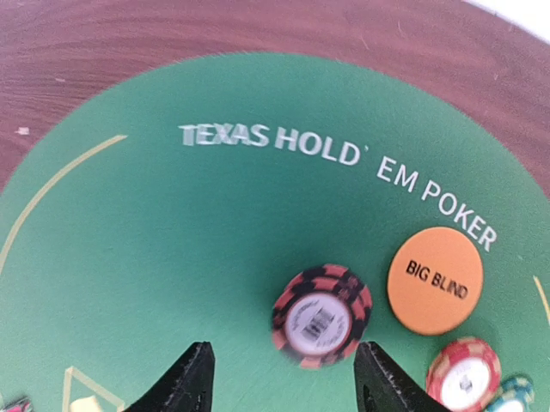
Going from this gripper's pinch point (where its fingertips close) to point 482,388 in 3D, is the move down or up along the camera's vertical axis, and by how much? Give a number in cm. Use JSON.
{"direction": "down", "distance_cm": 3.3}

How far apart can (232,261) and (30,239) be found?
0.139 metres

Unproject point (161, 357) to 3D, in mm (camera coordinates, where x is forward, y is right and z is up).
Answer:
(123, -58, -76)

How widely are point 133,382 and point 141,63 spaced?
182 mm

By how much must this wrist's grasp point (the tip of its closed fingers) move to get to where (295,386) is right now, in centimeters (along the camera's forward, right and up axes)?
(2.5, 0.6, -3.0)

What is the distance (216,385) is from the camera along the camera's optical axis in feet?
0.391

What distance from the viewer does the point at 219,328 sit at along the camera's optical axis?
0.404ft

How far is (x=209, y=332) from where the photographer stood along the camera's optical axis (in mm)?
123

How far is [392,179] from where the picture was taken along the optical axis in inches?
4.95

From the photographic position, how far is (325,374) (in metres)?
0.116

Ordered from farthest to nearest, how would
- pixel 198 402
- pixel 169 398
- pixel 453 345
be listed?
pixel 453 345 > pixel 198 402 > pixel 169 398

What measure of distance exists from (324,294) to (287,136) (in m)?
0.072

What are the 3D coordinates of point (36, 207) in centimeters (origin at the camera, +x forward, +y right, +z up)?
(14.1, -15.5, -0.2)

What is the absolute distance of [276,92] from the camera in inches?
5.34

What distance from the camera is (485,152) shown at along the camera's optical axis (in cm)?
12.3

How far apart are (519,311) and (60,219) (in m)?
0.261

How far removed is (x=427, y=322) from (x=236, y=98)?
0.459 feet

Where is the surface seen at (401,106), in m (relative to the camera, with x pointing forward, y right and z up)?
(0.130, 0.060, 0.048)

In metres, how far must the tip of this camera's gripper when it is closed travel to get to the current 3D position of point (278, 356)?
0.031

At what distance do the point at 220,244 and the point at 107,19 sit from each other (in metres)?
0.187

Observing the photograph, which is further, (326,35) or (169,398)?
(326,35)

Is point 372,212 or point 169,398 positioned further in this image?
point 372,212

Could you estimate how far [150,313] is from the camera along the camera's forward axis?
12.6 cm

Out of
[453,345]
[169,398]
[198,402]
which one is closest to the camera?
[169,398]

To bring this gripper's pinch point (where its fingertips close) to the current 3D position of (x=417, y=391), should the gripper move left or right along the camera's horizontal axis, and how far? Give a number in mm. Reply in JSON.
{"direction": "right", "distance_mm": 34}

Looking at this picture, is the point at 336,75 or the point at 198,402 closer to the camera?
the point at 198,402

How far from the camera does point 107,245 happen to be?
133 millimetres
